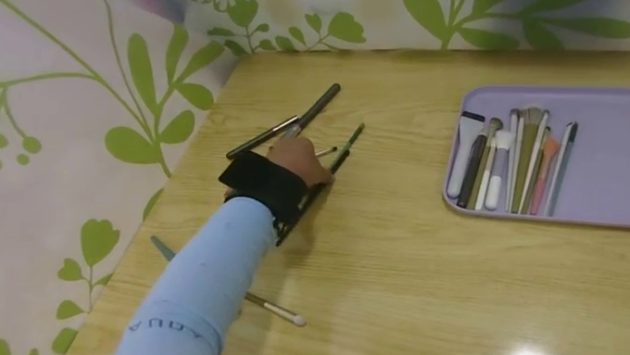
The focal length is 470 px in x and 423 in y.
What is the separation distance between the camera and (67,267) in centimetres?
53.0

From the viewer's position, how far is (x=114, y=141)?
57.6 centimetres

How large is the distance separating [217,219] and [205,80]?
39.1cm

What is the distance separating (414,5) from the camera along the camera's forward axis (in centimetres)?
59.3

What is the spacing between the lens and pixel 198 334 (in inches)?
12.85

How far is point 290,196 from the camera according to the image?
1.518 feet

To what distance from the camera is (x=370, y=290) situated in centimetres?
47.2

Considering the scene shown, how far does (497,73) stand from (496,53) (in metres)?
0.045

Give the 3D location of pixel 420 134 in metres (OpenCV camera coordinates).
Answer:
(0.136, -0.062, 0.598)

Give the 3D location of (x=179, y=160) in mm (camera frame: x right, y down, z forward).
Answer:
(-184, -24, 691)

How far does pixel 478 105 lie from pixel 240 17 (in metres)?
0.379

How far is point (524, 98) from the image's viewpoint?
0.575 m

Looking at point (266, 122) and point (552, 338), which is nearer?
point (552, 338)

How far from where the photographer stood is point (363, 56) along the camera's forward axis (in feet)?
2.417

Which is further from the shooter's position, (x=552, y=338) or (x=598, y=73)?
(x=598, y=73)

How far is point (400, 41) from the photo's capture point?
65.5 cm

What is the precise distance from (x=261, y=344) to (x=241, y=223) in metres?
0.157

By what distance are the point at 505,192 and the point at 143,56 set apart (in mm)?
463

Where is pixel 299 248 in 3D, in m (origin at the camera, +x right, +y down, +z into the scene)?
(-0.017, 0.090, 0.534)

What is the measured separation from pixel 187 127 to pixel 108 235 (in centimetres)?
20.6
